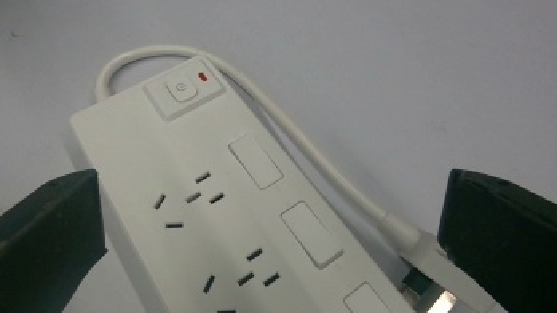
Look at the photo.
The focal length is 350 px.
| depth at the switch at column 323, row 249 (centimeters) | 14.9 |
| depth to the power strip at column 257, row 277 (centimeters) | 14.5 |
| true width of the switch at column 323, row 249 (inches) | 0.5 |
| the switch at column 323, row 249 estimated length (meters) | 0.028 |
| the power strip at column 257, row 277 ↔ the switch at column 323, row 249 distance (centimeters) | 3.0 |
